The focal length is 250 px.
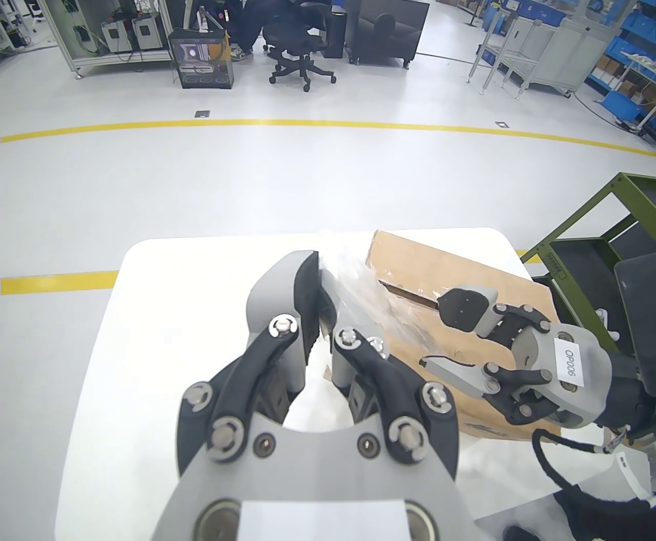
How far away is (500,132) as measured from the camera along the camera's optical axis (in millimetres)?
2358

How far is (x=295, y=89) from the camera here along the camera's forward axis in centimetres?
239.3

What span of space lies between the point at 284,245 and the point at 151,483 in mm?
500

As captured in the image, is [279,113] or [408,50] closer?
[279,113]

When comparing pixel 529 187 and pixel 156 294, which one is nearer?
pixel 156 294

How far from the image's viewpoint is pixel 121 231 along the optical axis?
1.325m

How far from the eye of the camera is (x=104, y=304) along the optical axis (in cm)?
110.2

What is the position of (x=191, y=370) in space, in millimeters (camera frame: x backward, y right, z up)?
(-443, -235, -178)

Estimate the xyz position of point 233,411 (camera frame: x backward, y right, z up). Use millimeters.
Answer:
(-67, -24, -38)

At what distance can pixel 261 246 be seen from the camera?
60.0 cm

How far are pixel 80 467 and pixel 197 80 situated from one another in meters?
2.954

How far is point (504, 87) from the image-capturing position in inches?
121.82

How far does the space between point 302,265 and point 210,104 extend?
8.767ft

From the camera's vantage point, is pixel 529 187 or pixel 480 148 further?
pixel 480 148

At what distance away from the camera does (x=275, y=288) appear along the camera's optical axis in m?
0.109

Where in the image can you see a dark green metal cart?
(589, 247)

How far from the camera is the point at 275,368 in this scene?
0.285 ft

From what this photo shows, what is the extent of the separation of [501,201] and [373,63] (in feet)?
8.418
